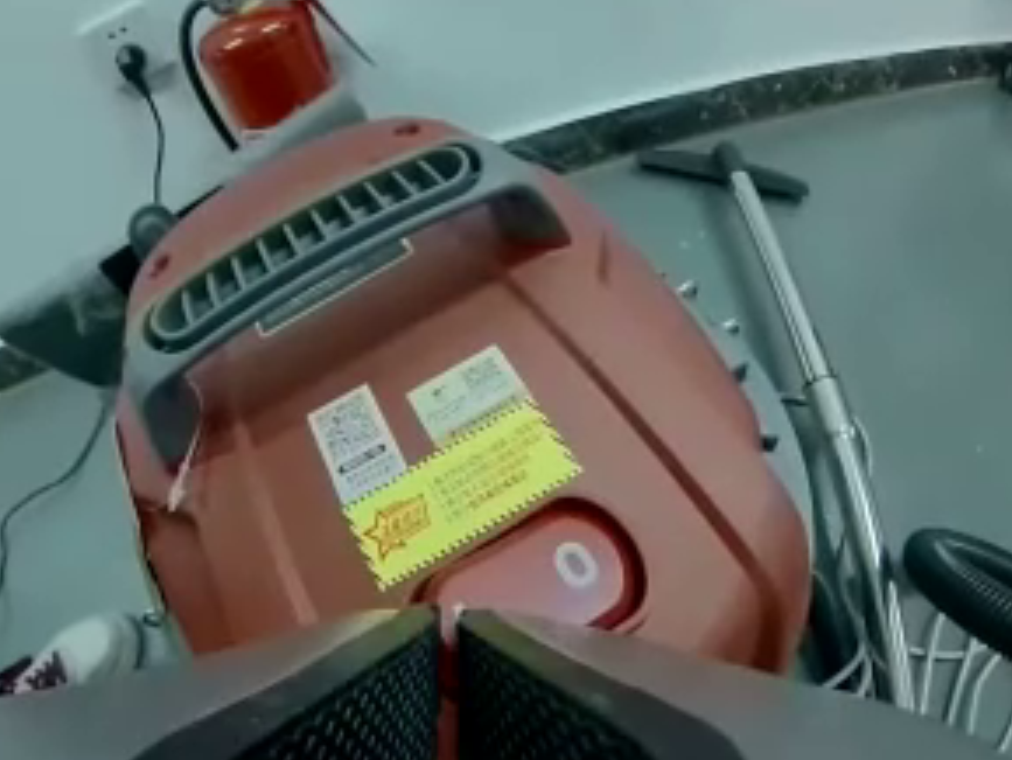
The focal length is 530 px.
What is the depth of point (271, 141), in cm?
29.6
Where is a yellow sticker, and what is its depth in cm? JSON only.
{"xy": [502, 464], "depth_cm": 13.9}
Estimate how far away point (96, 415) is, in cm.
76.5
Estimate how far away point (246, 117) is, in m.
0.531
